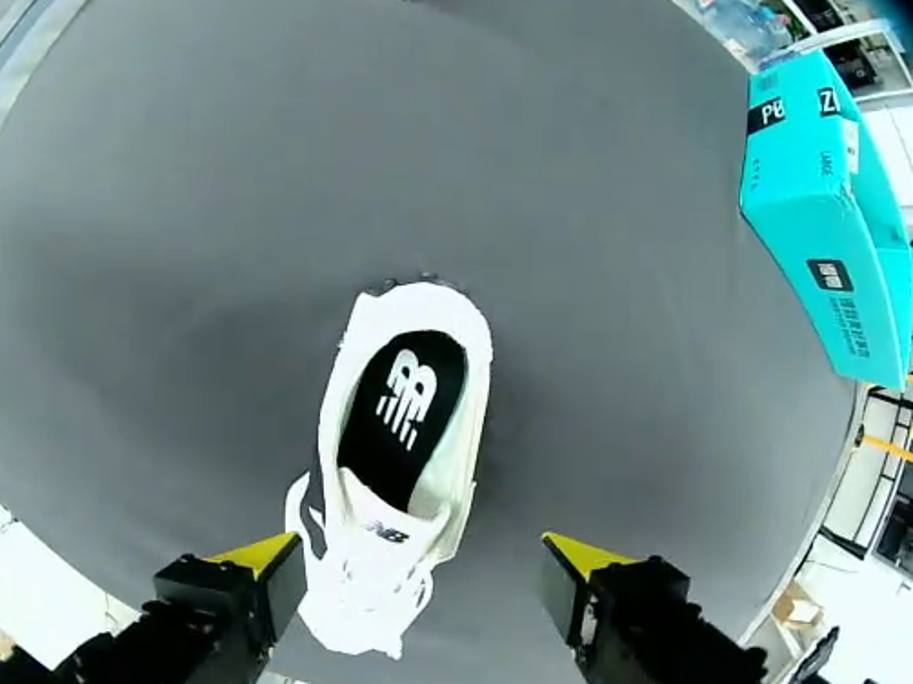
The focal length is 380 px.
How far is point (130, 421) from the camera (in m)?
0.250
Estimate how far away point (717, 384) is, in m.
0.311
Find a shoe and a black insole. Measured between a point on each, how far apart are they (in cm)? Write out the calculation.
Shoe: pixel (379, 510), depth ~ 16.9 cm
Black insole: pixel (410, 386), depth ~ 22.5 cm
Gap across the image ~ 6.0 cm
Depth gap = 22.5 - 16.9 = 5.6 cm
Total distance = sqrt(gap across the image**2 + depth gap**2) = sqrt(6.0**2 + 5.6**2) = 8.2 cm
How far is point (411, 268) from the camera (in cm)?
25.5
